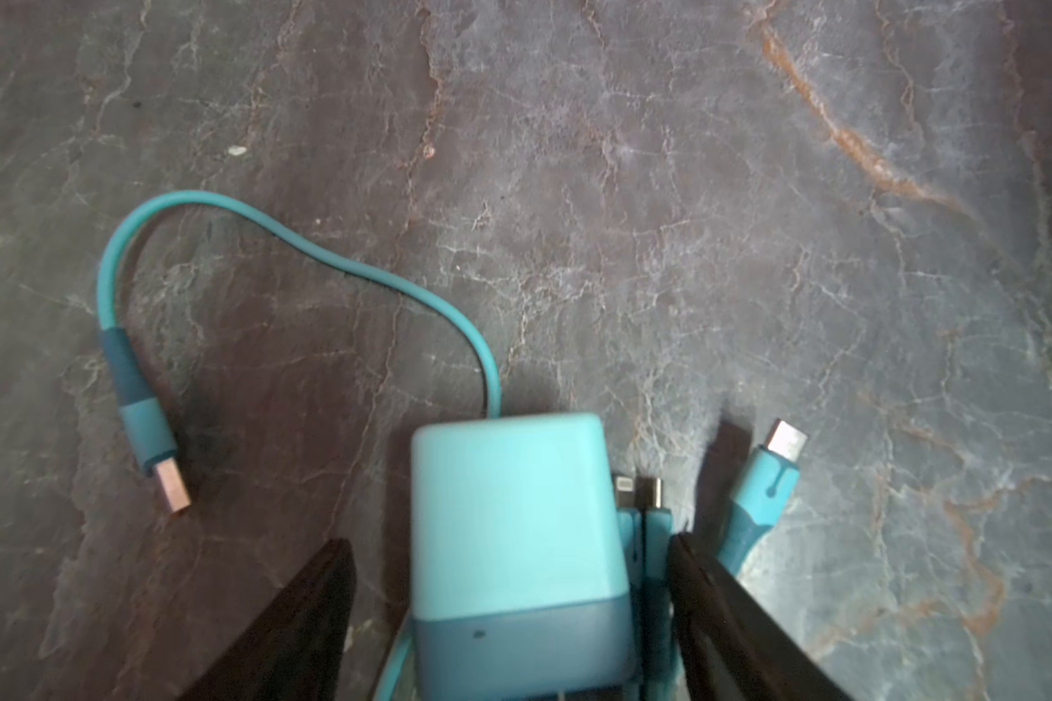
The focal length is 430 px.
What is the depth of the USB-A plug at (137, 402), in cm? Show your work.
Actual size ≈ 5.5 cm
Opposite edges: (108, 328), (179, 510)
Apparent size = sqrt((179 - 108)^2 + (510 - 328)^2) = 195 px
Depth = focal length * actual size / apparent size = 430 * 5.5 / 195 = 12.1 cm
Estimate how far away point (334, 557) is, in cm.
8.8
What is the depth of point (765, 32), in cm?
14.9
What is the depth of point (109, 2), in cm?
16.7
